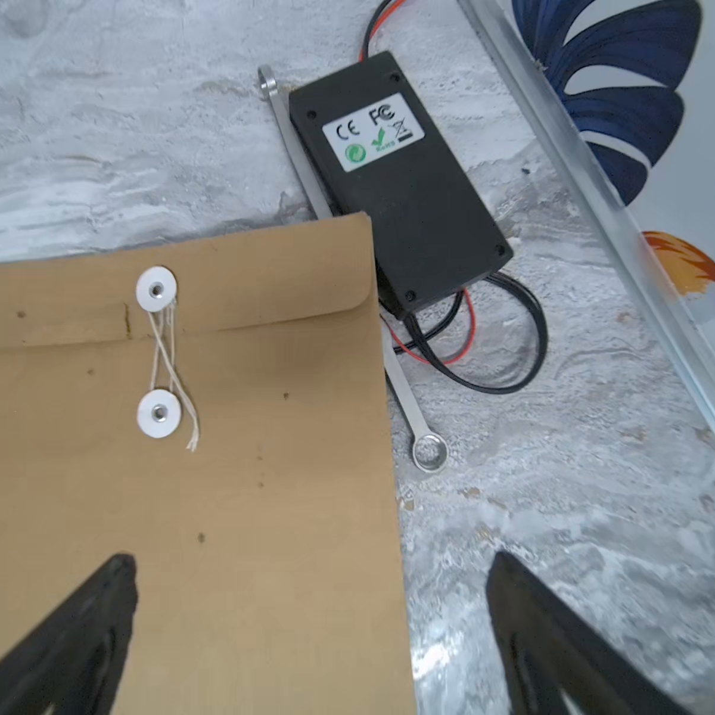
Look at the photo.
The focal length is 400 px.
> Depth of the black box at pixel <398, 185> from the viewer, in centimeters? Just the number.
22.6
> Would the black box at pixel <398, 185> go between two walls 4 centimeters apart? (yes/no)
No
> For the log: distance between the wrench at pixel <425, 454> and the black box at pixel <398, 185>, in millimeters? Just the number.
141
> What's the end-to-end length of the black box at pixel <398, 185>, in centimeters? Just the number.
14.3
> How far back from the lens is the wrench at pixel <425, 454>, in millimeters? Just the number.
219
